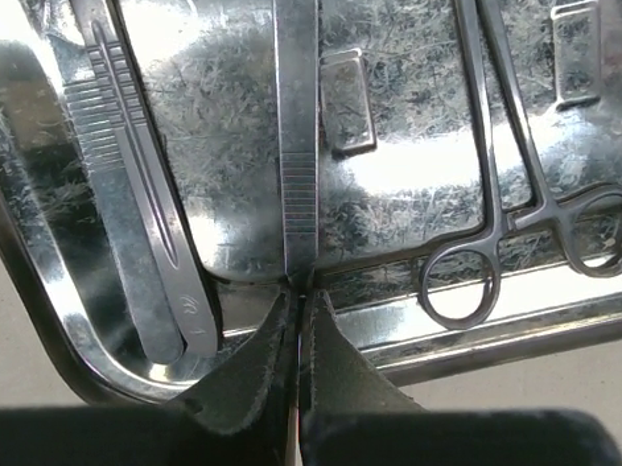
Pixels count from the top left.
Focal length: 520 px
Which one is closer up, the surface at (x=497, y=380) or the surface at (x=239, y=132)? the surface at (x=239, y=132)
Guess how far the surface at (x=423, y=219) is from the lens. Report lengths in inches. ~5.5 inches
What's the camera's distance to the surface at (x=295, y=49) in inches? ~4.8 inches
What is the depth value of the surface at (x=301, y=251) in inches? ~5.6 inches
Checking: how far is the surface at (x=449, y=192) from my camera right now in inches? ~5.4 inches
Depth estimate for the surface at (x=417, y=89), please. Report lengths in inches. ~5.0 inches
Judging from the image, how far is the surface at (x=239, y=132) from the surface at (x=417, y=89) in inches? ~1.8 inches
